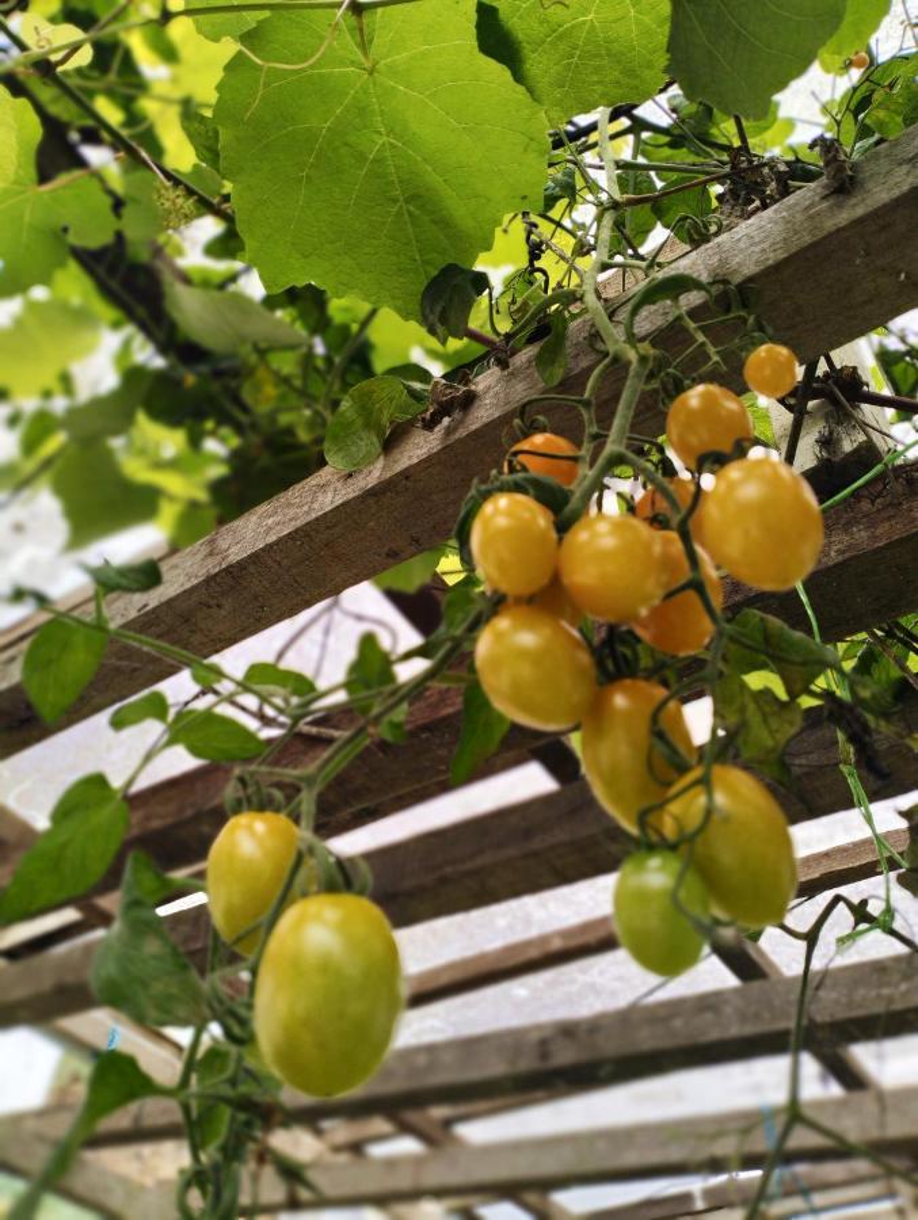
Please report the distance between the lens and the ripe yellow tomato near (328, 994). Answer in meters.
0.321 meters
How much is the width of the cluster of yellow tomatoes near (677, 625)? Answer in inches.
2.7 inches
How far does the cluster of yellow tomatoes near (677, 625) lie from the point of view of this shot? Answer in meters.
0.360 meters
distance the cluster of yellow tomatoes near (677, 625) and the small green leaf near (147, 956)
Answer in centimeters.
13.5 centimeters
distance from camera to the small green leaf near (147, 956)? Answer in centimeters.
37.5 centimeters
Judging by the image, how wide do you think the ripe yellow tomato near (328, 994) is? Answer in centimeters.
2.8 centimeters
